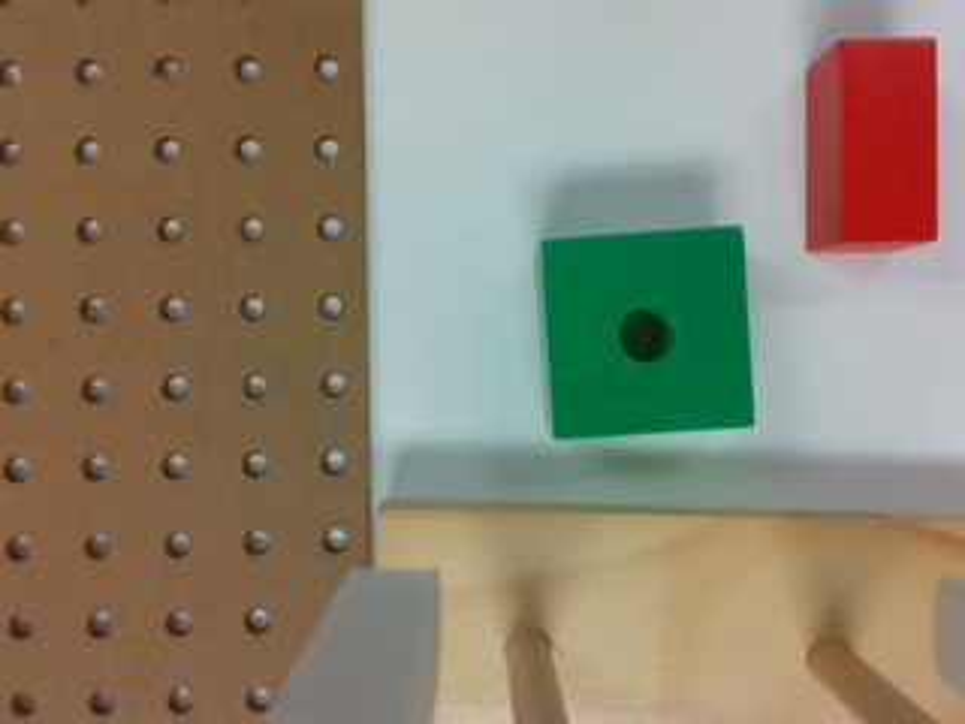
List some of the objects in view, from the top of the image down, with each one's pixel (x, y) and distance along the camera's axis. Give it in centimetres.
- red rectangular block: [873, 104], 27.5 cm
- green block with hole: [646, 333], 29.6 cm
- wooden board with pegs: [646, 616], 28.7 cm

